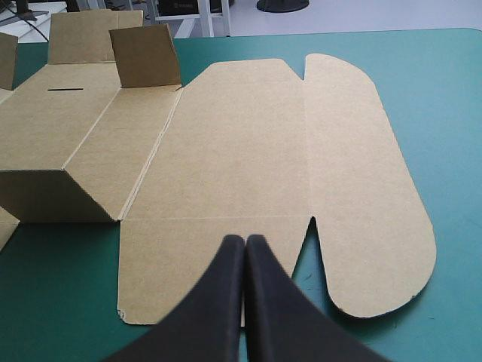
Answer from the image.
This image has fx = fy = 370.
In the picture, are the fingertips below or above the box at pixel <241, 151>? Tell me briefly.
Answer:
In the picture, the fingertips are below the box at pixel <241, 151>.
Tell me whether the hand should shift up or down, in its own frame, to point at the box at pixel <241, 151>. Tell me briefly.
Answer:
The gripper should go down.
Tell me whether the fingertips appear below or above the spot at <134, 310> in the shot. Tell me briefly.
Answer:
In the shot, the fingertips are above the spot at <134, 310>.
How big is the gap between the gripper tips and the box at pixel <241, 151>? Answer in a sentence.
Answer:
The distance from the fingertips to the box at pixel <241, 151> is 31.5 centimetres.
